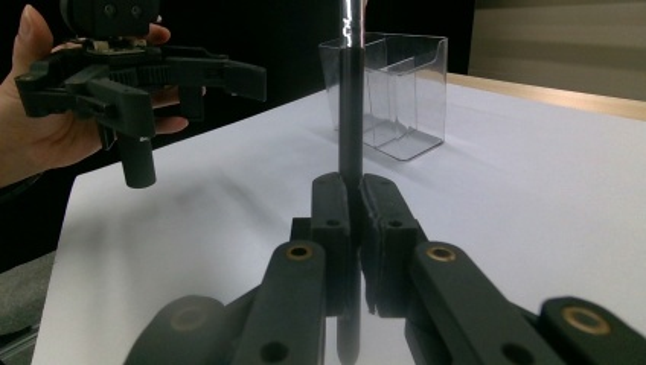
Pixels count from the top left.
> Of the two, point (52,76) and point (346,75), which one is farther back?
point (52,76)
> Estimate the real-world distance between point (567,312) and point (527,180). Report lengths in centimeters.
23.9
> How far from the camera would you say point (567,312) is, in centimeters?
5.5
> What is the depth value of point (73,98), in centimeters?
16.8
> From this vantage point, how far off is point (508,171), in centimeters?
27.4
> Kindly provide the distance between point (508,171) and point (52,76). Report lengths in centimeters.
32.0
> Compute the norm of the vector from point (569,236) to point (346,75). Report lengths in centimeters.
20.1
